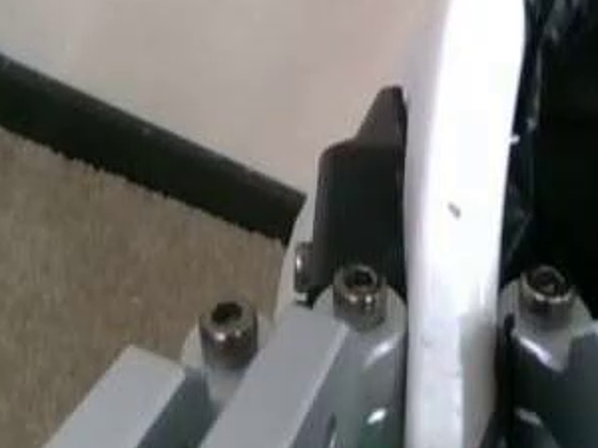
**Please determine how far apart the surface at <14, 84> and the surface at <278, 192> are.**
Around 22.0 centimetres.

**Ranking the surface at <286, 208> and the surface at <36, 124> by distance from the camera, which comes out farther?**
The surface at <286, 208>.

**What's the camera depth reading for the surface at <278, 192>?**
Around 58.2 centimetres.

**Now find how far the surface at <36, 124> is from the surface at <286, 208>.**
Around 21.3 centimetres.

